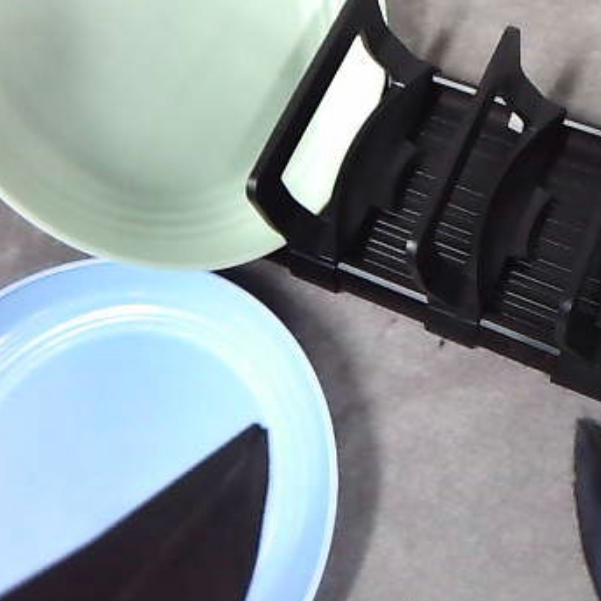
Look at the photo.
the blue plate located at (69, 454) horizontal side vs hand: Left
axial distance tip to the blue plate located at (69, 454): 186 mm
